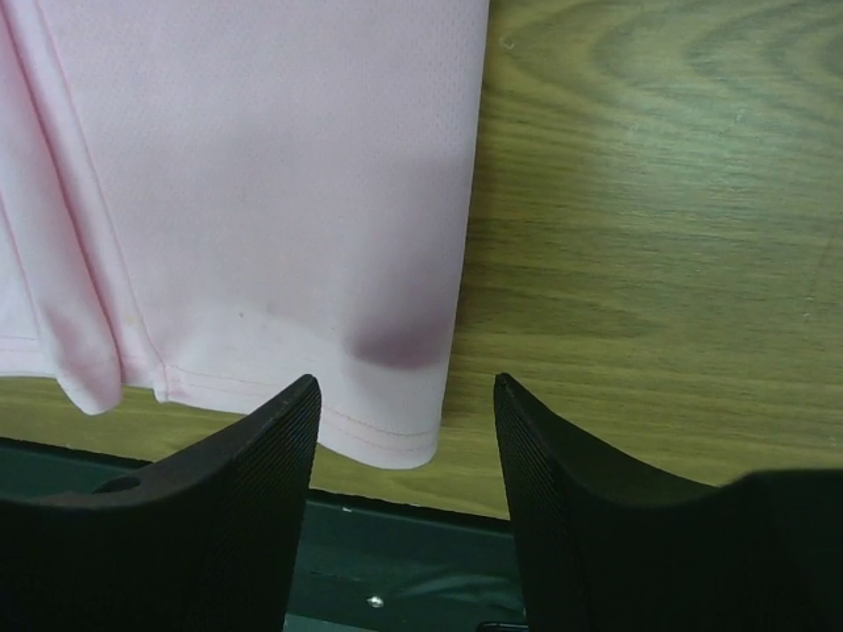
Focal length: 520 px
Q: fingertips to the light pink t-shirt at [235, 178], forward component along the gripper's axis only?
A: 2 in
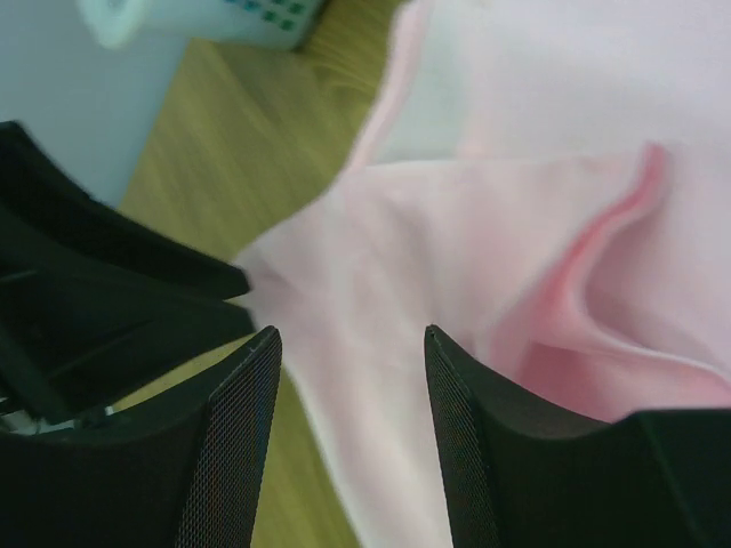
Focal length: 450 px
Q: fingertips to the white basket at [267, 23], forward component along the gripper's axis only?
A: 7 in
